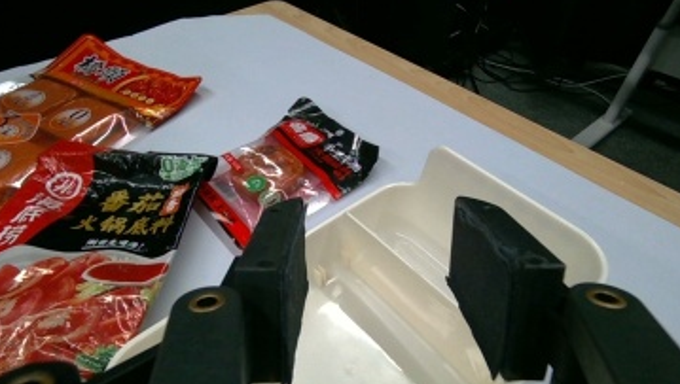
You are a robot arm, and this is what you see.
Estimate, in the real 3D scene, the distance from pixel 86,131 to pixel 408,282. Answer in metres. Estimated: 0.332 metres.
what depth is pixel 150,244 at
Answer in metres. 0.287 metres, roughly.
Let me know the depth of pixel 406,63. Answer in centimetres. Somewhere near 56.2 centimetres.
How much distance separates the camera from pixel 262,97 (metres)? The depth is 0.467 metres.
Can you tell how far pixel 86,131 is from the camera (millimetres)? The camera is 388 millimetres from pixel 86,131.
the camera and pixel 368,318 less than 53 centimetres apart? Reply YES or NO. YES.
